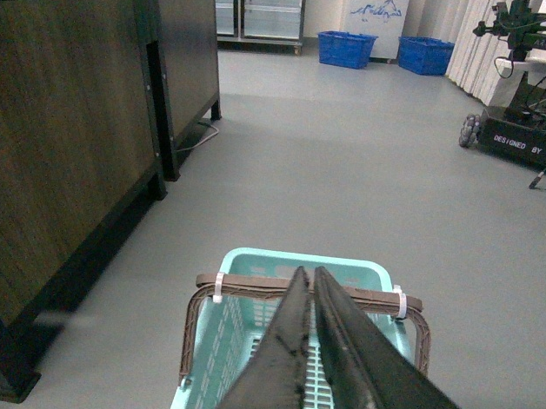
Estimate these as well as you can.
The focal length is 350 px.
The raised brown handle located at (256, 282) has a depth from the camera of 39.0cm.
The spot at pixel (103, 356) has a depth from the camera of 63.6cm.
The spot at pixel (81, 188) has a depth from the camera of 70.2cm.
The spot at pixel (35, 201) has a depth from the camera of 57.8cm.
The spot at pixel (104, 119) has a depth from the camera of 78.1cm.
The spot at pixel (205, 365) has a depth from the camera of 44.3cm.
The spot at pixel (129, 372) sits 61.2cm from the camera.
In camera coordinates, the spot at pixel (15, 370) has a depth of 54.7cm.
